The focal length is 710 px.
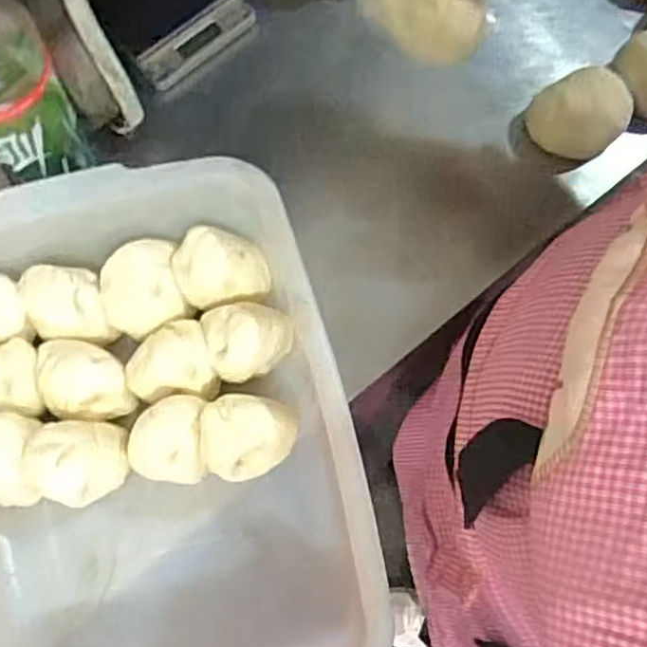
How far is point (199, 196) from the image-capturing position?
490 millimetres

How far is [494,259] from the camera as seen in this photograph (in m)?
0.575

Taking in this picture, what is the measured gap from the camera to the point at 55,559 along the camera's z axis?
19.04 inches

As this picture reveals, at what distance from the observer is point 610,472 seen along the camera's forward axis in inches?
9.53

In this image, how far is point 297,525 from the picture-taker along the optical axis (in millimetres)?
487

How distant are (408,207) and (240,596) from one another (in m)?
0.335

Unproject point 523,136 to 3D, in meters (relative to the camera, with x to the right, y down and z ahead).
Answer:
(0.159, -0.142, 0.594)

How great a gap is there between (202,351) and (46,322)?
11.1 cm

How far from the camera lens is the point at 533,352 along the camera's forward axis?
0.412 meters

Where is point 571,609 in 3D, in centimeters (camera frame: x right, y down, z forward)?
(8.7, 10.1, 23.3)

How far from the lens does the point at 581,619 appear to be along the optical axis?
22.8 centimetres

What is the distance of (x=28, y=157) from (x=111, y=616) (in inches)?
12.17

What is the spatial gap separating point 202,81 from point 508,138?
0.255 meters

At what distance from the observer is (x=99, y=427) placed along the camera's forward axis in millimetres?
480

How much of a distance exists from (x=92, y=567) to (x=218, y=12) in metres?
0.457

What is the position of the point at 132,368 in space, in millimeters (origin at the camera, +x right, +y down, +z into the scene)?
(-132, 35, 495)

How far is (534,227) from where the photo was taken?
23.00 inches

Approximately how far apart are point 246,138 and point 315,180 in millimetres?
68
